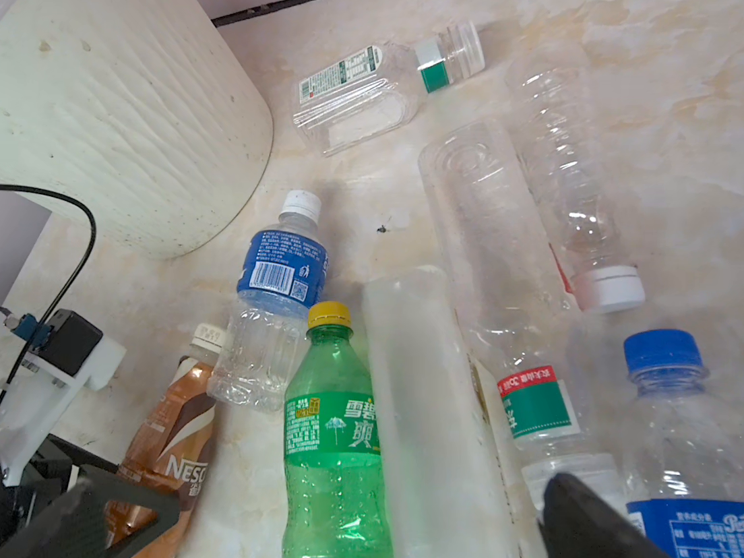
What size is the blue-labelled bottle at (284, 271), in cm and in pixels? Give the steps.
Real size: about 15.9 cm
Edge pixels: (246, 404), (308, 191)
Apparent size = sqrt((308 - 246)^2 + (404 - 191)^2) = 222 px
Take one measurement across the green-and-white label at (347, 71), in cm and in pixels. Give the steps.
Real size: about 7.7 cm
Edge pixels: (299, 96), (382, 54)
Apparent size = sqrt((382 - 299)^2 + (96 - 54)^2) = 93 px
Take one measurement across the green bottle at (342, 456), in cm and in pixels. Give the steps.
Real size: about 5.4 cm
Edge pixels: (285, 463), (379, 453)
Apparent size = sqrt((379 - 285)^2 + (463 - 453)^2) = 95 px
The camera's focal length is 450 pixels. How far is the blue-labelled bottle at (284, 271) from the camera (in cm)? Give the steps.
Depth = focal length * real size / apparent size = 450 * 15.9 / 222 = 32.2 cm
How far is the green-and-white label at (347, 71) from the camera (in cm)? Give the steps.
Depth = focal length * real size / apparent size = 450 * 7.7 / 93 = 37.3 cm
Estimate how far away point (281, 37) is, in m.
0.564
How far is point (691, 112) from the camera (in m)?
0.292
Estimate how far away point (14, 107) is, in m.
0.301
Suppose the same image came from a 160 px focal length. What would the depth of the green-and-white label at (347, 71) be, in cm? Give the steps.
Depth = focal length * real size / apparent size = 160 * 7.7 / 93 = 13.2 cm
